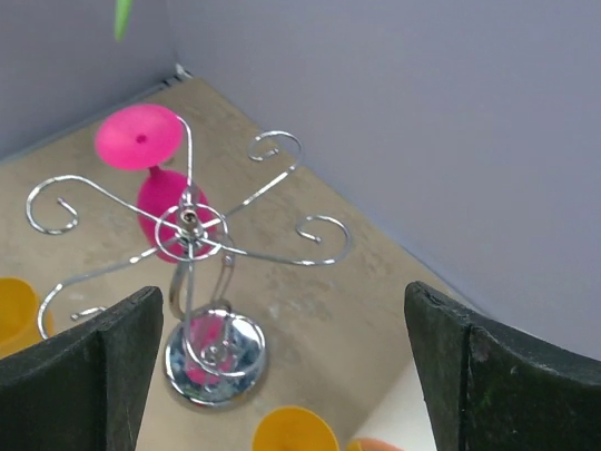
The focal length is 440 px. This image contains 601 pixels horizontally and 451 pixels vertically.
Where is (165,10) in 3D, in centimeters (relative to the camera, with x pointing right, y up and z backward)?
(-27.8, 44.0, -89.8)

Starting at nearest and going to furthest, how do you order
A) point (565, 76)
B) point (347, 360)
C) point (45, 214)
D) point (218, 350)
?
point (565, 76) < point (218, 350) < point (347, 360) < point (45, 214)

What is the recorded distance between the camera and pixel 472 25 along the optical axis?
1.620ft

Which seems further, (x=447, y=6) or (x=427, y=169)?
(x=427, y=169)

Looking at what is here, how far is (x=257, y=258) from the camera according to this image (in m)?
0.72

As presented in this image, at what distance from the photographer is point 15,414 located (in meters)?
0.07

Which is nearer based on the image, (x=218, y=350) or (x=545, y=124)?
(x=545, y=124)

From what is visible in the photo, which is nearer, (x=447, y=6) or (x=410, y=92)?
(x=447, y=6)

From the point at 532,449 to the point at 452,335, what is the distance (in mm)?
37

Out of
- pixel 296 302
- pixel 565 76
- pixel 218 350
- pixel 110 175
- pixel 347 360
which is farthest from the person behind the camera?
pixel 110 175

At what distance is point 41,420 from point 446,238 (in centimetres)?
67.5

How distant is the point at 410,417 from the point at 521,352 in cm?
33.5

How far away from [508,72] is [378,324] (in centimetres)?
38.1

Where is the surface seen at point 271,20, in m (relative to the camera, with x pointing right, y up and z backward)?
(-0.048, 0.332, -0.717)

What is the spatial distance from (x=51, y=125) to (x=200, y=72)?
1.065 feet

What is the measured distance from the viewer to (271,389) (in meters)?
0.59

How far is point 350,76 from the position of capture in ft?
2.16

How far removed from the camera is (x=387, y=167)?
70.3cm

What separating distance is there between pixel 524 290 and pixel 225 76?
2.204ft

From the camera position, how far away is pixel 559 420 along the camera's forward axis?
0.07 m

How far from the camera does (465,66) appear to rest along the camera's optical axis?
0.52 metres

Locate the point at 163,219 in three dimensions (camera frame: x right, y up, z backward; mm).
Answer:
(-111, 4, -350)

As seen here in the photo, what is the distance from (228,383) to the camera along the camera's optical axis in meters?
0.58
